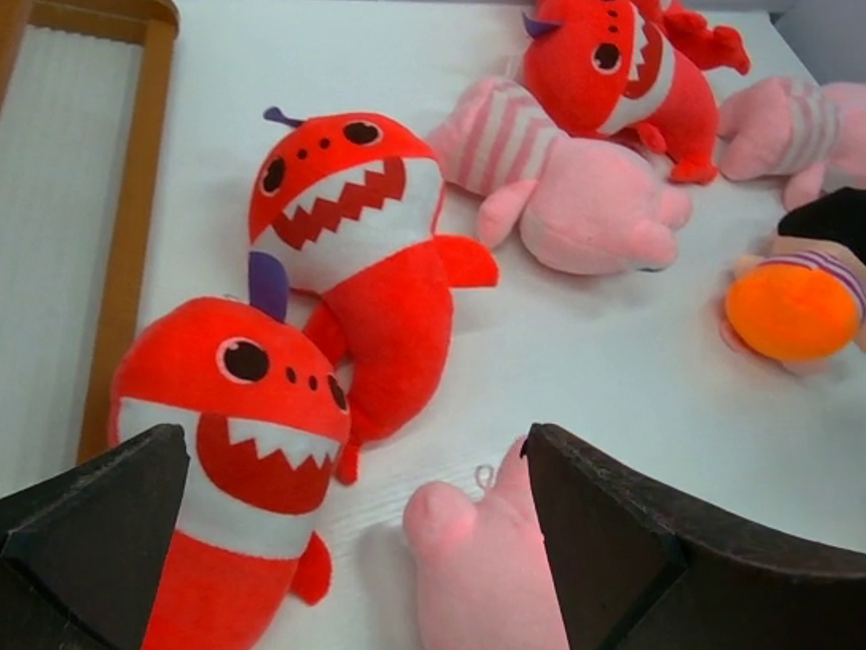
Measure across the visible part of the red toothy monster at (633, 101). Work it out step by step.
Physical span ≈ 21.8 cm
Endpoints: (540, 8), (710, 179)
Span in pixels = √((710 − 540)² + (179 − 8)²) = 241 px
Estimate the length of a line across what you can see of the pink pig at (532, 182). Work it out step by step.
Physical span ≈ 18.9 cm
Endpoints: (438, 127), (671, 262)
Span in pixels = √((671 − 438)² + (262 − 127)²) = 269 px
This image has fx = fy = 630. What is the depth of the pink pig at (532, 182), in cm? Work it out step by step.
Distance from the camera = focal length × physical span ÷ span in pixels = 630 × 18.9 ÷ 269 = 44.3 cm
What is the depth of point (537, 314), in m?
0.458
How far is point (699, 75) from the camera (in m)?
0.541
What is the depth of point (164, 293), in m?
0.385
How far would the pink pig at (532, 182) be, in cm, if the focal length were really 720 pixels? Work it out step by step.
Distance from the camera = focal length × physical span ÷ span in pixels = 720 × 18.9 ÷ 269 = 50.6 cm
